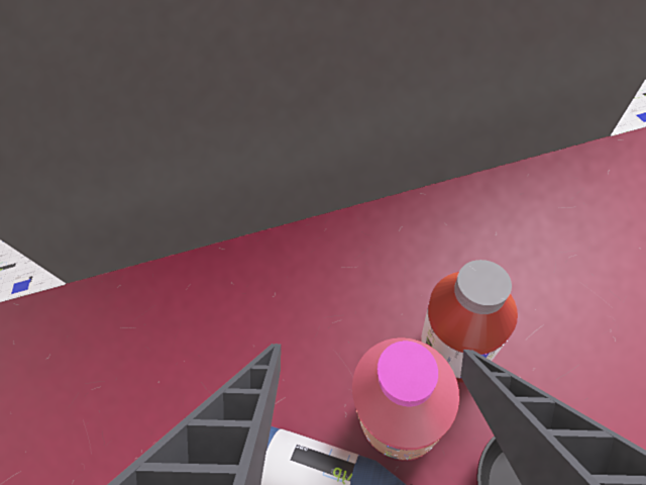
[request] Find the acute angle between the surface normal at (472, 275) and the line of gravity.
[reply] 0 deg
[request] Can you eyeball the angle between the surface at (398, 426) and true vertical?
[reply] 34 deg
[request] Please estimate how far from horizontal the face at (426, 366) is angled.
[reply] 0 deg
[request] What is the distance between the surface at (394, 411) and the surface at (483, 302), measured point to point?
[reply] 3.1 in
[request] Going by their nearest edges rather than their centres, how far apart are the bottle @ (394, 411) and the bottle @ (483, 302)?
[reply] 0.5 in
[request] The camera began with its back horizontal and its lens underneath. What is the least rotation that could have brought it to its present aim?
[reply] 34 deg
